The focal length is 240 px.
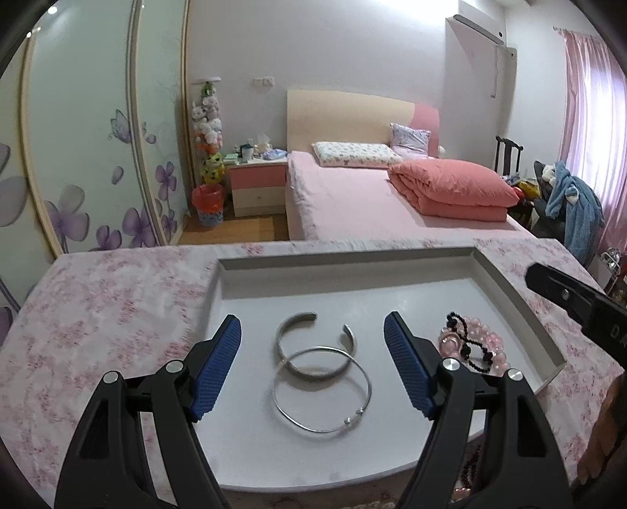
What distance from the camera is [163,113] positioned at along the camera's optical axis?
1.243m

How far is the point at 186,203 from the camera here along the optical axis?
1850mm

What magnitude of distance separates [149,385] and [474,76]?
3.172 metres

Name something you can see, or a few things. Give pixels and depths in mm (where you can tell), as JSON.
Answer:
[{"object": "silver open cuff", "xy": [313, 344], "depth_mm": 199}, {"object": "bead bracelets", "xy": [473, 344]}, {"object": "thin silver bangle", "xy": [321, 389]}, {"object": "shallow white tray", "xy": [353, 258], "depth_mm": 261}, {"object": "bed", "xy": [353, 195], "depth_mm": 1269}]

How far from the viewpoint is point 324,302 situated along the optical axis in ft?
0.791

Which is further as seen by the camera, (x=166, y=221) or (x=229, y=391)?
(x=166, y=221)

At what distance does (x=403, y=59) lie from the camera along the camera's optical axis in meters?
1.585

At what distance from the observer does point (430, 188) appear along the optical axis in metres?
1.023

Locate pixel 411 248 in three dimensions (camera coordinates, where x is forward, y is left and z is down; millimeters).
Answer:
(268, -115, -8)

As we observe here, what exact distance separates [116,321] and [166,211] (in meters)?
1.554

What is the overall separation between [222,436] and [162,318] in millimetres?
139

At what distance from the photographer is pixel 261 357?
186 mm

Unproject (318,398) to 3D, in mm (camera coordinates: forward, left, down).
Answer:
(159, -4, 108)

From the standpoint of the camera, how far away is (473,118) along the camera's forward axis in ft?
6.385

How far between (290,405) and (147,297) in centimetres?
20.0

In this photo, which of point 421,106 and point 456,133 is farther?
point 456,133

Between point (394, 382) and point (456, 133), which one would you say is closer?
point (394, 382)

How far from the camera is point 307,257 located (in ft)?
0.829
